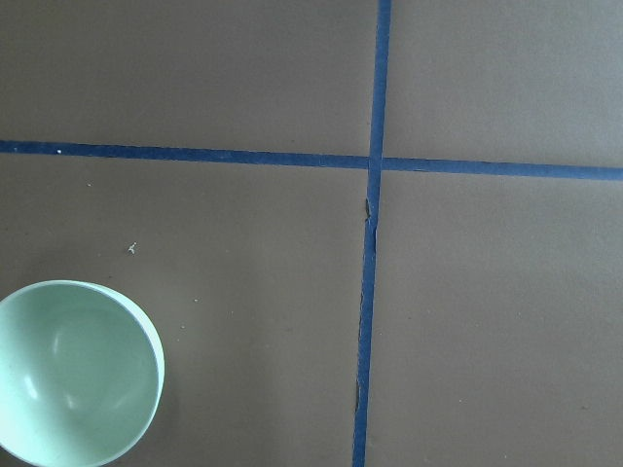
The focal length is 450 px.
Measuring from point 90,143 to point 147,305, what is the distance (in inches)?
5.43

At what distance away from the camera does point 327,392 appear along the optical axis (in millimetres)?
372

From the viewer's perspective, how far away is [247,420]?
0.37 m

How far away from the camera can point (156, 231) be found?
1.191 feet

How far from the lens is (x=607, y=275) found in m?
0.37

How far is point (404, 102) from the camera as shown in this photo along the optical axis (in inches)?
14.08

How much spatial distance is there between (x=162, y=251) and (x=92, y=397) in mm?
129

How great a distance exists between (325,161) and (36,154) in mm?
230

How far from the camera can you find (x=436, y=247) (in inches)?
14.38

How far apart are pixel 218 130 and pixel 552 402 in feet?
1.16

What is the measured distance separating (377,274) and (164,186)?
0.608 feet

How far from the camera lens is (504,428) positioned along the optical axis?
1.229ft

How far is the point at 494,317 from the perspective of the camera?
369 mm

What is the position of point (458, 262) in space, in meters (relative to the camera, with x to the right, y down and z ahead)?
(0.118, 0.025, 0.366)

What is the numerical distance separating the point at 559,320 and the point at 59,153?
16.79 inches

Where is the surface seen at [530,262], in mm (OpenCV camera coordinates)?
(177, 25, 367)

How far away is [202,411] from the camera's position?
0.37m

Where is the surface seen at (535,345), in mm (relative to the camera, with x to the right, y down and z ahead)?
(184, 94, 371)
